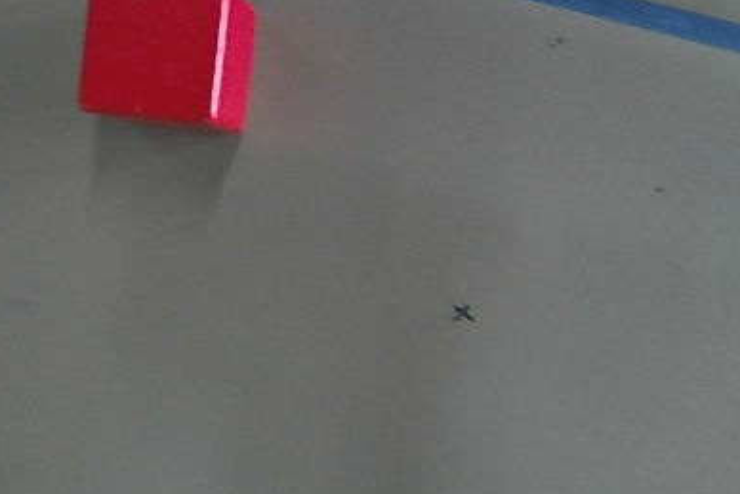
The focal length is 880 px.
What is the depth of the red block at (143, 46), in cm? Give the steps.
Actual size ≈ 6.1 cm
Endpoints: (84, 40), (251, 57)
Apparent size = √((251 - 84)² + (57 - 40)²) = 168 px
Distance = focal length · actual size / apparent size = 880 · 6.1 / 168 = 32.0 cm
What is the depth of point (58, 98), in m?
0.35
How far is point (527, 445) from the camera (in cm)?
32.7
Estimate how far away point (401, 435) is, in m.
0.33
